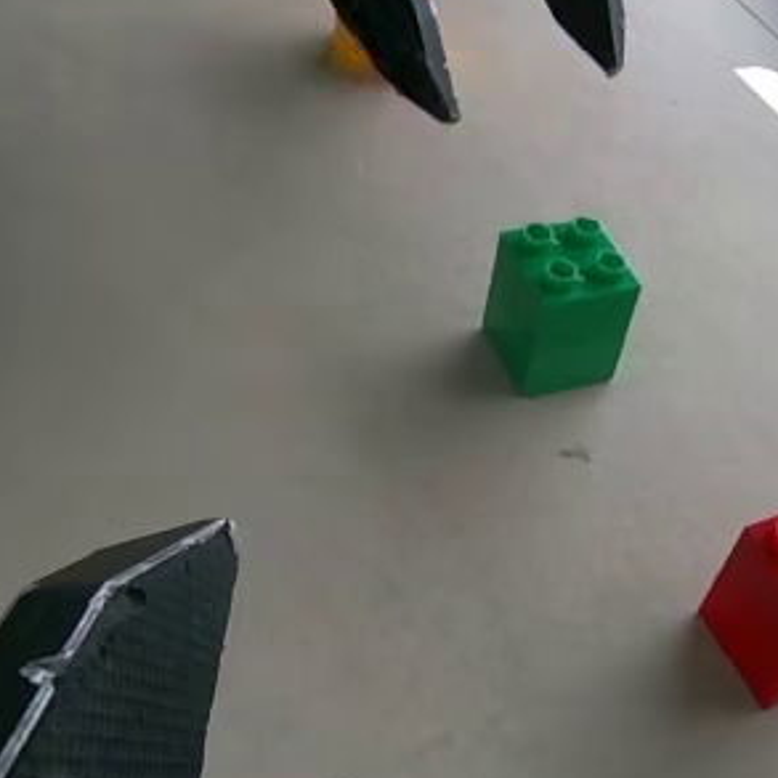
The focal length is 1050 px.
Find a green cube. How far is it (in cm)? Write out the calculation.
Pixel: (561, 301)
Endpoints: (552, 227), (571, 385)
Size in pixels = sqrt((571 - 552)^2 + (385 - 227)^2) = 159 px
True size: about 4.5 cm
Depth = focal length * true size / size in pixels = 1050 * 4.5 / 159 = 29.7 cm
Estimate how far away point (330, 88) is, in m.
0.382
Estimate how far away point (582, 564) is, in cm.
26.1
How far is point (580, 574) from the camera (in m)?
0.259
